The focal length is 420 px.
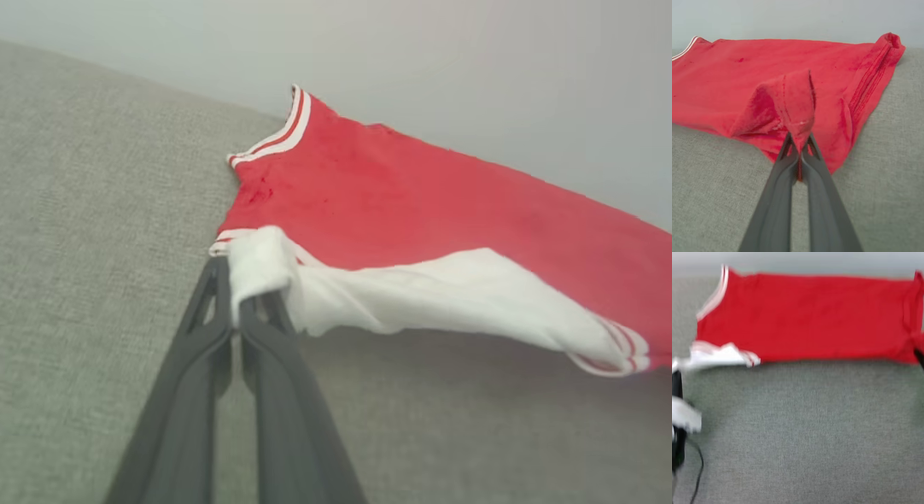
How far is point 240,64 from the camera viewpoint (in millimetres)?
468

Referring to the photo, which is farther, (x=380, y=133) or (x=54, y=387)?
(x=380, y=133)

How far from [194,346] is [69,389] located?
8.9 cm

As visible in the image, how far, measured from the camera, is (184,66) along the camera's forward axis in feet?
1.519

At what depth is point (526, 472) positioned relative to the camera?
0.181 metres

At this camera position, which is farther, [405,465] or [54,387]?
[405,465]

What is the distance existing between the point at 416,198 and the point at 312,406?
0.264 m

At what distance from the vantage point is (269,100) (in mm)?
499

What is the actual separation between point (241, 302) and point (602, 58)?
566 mm

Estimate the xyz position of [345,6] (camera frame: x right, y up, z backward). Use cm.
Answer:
(1.0, 25.8, -43.8)

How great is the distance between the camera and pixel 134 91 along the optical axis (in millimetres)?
281

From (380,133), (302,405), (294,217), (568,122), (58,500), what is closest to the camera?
(302,405)

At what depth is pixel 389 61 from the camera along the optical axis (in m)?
0.483

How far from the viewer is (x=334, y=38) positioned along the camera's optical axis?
45.9 centimetres

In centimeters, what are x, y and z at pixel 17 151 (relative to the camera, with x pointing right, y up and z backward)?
(-16.5, 5.3, -19.0)

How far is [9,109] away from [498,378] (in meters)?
0.299

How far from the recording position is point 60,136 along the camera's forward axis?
21.1 cm

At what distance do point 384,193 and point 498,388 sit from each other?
5.90 inches

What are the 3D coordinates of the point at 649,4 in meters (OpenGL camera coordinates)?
(0.319, 0.254, -0.468)

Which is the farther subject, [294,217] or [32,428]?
[294,217]

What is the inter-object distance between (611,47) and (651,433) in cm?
43.5

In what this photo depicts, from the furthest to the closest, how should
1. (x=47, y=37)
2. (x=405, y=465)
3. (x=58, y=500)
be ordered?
(x=47, y=37) > (x=405, y=465) > (x=58, y=500)

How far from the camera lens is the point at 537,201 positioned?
38.3cm
